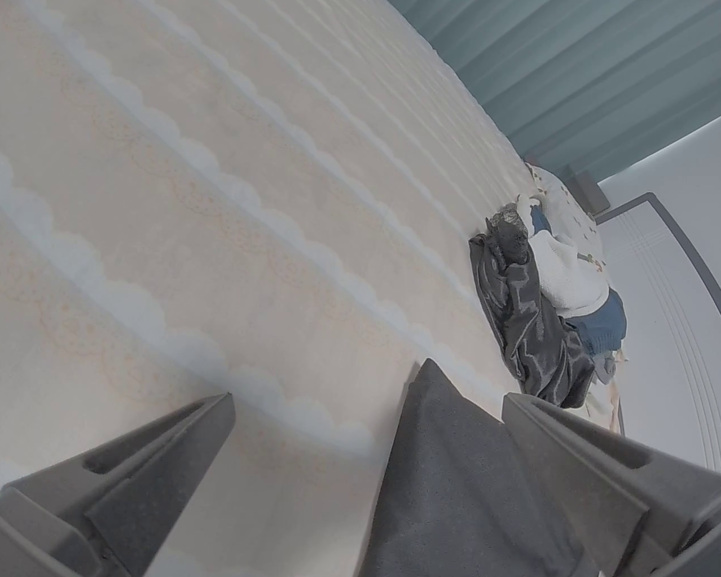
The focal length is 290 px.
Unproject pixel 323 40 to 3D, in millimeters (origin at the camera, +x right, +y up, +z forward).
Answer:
(-45, 285, 267)

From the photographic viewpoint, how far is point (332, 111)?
0.731 feet

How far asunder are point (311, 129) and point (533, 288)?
0.838ft

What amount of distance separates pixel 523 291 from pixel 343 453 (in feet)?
0.76

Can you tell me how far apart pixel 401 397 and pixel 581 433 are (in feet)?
0.37

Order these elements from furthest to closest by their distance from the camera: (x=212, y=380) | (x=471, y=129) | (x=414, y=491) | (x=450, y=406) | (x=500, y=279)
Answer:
1. (x=471, y=129)
2. (x=500, y=279)
3. (x=450, y=406)
4. (x=414, y=491)
5. (x=212, y=380)

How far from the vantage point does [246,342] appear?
118 mm

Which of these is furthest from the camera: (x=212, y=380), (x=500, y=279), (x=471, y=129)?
(x=471, y=129)

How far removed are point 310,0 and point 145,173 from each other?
1.301 ft

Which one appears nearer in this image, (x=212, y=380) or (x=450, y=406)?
(x=212, y=380)

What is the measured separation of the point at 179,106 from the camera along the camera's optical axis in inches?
5.01

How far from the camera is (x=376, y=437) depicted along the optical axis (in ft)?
0.47

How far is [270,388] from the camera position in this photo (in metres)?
0.12

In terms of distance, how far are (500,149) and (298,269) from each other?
0.83 m

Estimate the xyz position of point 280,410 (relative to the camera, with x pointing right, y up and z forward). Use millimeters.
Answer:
(-34, -52, 118)

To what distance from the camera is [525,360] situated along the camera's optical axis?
0.878 ft

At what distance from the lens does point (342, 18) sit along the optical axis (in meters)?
0.34

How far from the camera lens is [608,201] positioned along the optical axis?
3.668 ft

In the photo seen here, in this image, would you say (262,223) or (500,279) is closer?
(262,223)

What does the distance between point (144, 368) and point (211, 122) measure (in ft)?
0.43

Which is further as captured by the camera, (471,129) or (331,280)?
(471,129)

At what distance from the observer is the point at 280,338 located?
13.0 centimetres

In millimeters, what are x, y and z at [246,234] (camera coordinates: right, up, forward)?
(-55, 26, 135)
